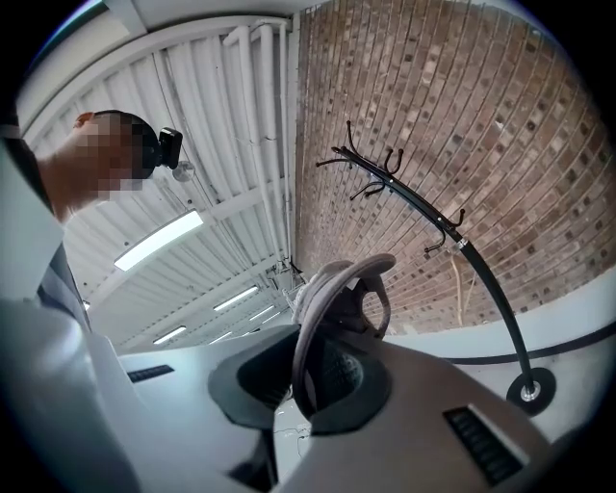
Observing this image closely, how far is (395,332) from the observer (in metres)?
1.468

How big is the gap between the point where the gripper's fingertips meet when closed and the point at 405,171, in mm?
988

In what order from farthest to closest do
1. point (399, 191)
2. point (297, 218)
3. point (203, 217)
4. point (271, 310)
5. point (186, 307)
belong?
point (271, 310)
point (186, 307)
point (297, 218)
point (203, 217)
point (399, 191)

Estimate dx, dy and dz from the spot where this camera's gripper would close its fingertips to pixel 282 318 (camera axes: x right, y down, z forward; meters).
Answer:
(-0.817, 2.399, 4.982)

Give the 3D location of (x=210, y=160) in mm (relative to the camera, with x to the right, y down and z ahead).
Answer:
(-1065, -1032, 1318)

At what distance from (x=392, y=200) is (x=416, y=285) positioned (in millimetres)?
694

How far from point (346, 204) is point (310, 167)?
0.592 metres

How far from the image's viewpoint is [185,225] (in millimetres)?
1316

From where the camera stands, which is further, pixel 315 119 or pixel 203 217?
pixel 203 217

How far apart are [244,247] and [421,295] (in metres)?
2.901

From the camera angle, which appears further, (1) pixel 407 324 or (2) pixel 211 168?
(2) pixel 211 168

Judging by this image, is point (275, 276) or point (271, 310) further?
point (271, 310)

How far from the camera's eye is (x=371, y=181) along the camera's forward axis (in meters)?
0.935

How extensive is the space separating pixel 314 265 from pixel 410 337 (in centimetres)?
190.3

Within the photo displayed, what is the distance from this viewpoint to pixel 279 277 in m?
4.027

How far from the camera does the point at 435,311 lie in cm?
88.6

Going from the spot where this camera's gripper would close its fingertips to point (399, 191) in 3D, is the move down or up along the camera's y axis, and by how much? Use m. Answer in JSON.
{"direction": "up", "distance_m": 0.310}

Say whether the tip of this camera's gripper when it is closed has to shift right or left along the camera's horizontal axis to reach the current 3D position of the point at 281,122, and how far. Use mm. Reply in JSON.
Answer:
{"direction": "left", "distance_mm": 222}

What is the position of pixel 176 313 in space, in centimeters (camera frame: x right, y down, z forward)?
(-317.6, 152.6, 276.4)

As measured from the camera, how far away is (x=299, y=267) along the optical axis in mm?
3767

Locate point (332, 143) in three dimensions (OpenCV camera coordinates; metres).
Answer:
(0.228, -0.888, 1.031)

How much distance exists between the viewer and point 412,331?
1199 millimetres

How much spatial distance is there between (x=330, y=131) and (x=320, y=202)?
76.6 centimetres

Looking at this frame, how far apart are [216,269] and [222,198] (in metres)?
1.632

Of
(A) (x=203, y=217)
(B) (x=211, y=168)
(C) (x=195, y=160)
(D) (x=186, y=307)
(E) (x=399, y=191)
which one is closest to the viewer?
(E) (x=399, y=191)

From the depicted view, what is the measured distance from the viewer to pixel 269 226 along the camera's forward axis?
7.294 feet

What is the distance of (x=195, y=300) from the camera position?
298.4 centimetres
